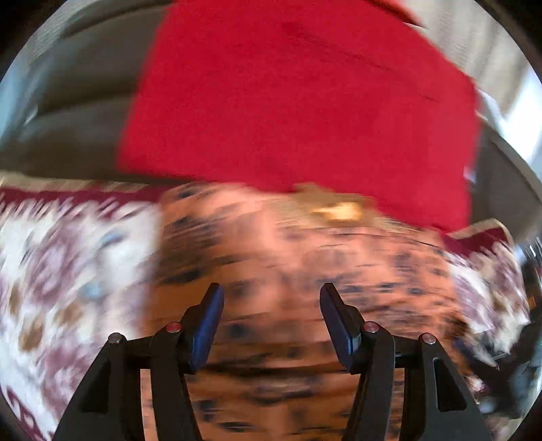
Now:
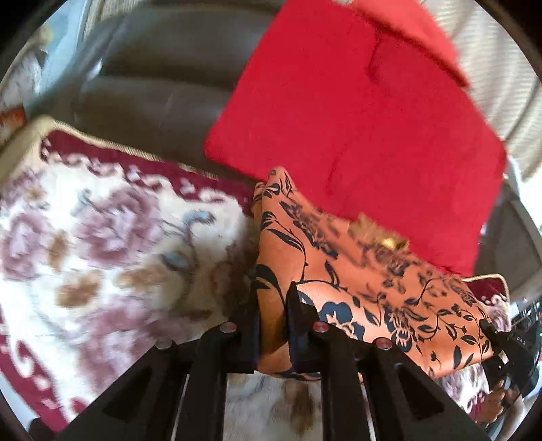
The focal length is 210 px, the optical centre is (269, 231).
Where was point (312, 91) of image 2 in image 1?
[216, 66]
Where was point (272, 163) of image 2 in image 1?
[188, 157]
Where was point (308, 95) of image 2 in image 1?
[212, 71]
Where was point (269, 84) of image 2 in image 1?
[168, 75]
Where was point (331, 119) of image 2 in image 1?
[244, 89]
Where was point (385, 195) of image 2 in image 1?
[333, 158]
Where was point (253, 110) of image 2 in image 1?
[156, 107]
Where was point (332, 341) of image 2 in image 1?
on the gripper
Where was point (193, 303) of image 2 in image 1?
hidden
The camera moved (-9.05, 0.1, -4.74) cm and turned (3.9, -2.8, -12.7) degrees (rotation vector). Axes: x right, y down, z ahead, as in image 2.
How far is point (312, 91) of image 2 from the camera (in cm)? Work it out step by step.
Same point in image 1: (216, 66)
Lens distortion: too large to triangulate
Depth by eye ~ 31.0 cm
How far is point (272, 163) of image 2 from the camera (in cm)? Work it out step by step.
Same point in image 1: (188, 157)
Lens distortion: too large to triangulate
Depth by eye ~ 35.7 cm
